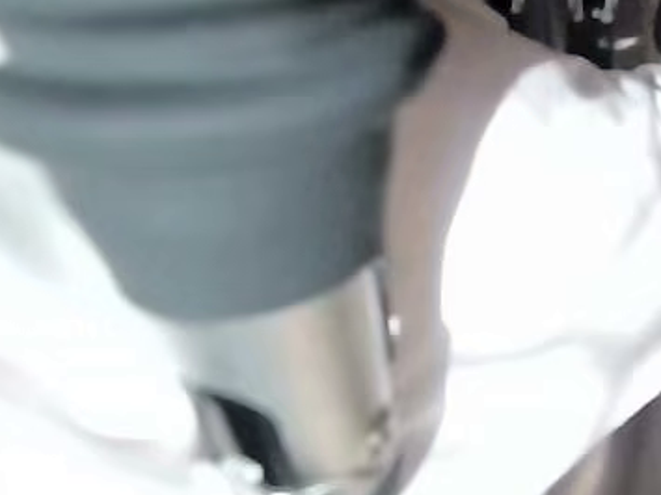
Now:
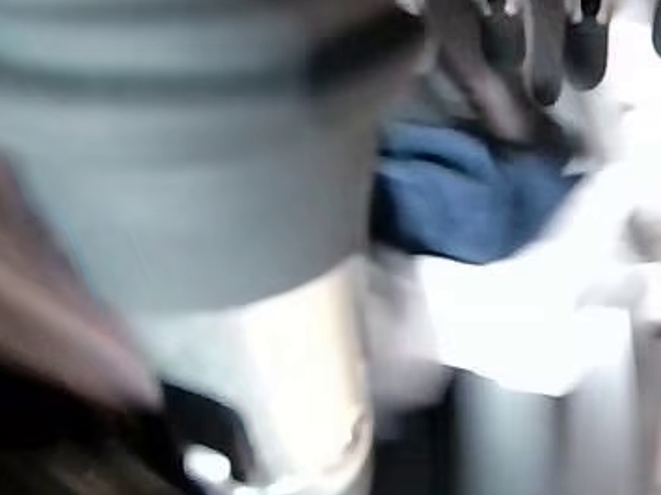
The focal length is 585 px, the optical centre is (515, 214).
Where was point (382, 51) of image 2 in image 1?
on the gripper
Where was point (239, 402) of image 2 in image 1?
on the gripper
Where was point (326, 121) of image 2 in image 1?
on the gripper
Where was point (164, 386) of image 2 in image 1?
on the gripper
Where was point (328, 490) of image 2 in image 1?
on the gripper
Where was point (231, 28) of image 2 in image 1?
on the gripper
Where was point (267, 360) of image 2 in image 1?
on the gripper
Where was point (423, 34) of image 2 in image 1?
on the gripper
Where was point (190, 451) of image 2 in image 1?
on the gripper
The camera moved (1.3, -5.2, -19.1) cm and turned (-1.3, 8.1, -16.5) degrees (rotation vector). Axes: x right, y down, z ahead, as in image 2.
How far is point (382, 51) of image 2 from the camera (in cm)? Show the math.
Same point in image 1: it moves with the camera, so can't triangulate
Depth by eye ≈ 6.0 cm
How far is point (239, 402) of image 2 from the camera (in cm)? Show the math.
Same point in image 1: it moves with the camera, so can't triangulate
Depth by eye ≈ 8.2 cm
